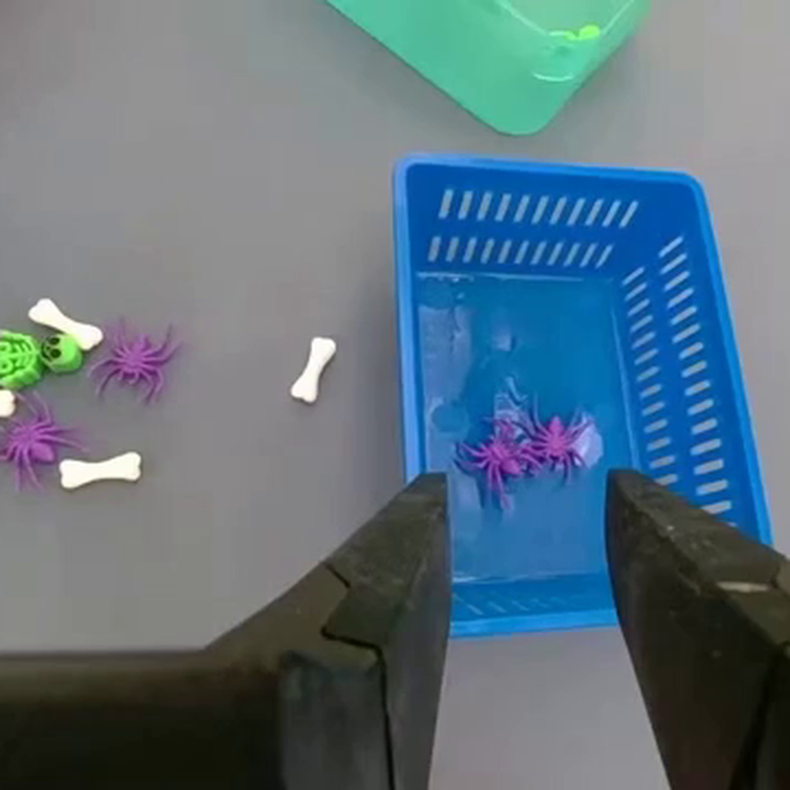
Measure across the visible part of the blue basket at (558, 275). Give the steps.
Physical span: about 15.0 cm
Opposite edges: (530, 164), (608, 622)
Span in the image = sqrt((608 - 530)^2 + (622 - 164)^2) = 465 px
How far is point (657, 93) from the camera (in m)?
0.34
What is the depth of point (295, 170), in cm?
29.1
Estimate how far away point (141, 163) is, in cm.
27.8
